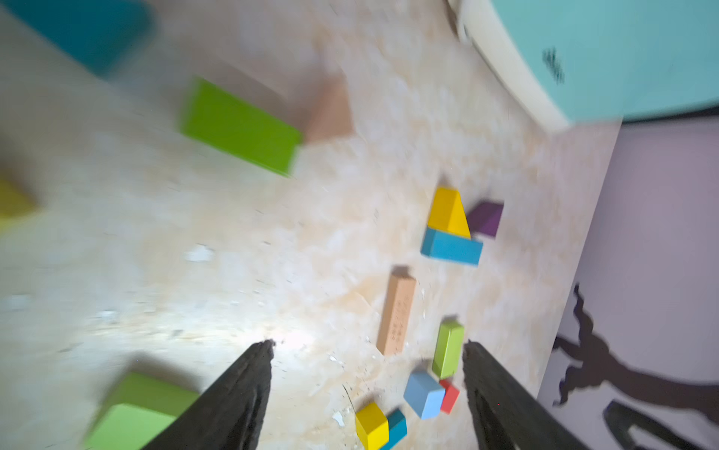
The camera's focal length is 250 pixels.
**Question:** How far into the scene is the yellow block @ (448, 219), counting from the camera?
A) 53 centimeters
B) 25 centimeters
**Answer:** B)

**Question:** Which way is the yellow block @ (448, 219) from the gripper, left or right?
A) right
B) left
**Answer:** A)

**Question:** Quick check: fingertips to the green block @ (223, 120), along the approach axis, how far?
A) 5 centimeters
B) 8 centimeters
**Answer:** B)

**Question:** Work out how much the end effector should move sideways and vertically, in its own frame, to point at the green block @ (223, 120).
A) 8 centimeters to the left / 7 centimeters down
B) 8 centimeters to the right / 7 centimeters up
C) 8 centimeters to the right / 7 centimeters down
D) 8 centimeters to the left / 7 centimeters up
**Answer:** D)

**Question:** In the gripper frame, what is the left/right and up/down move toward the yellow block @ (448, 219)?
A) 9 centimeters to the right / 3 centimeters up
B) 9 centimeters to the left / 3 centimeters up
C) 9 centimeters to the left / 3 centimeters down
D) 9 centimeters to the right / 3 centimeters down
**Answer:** D)

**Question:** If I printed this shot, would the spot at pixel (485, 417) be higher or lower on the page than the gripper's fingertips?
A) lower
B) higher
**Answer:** A)

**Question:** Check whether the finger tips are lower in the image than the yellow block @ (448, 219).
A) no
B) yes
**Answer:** B)

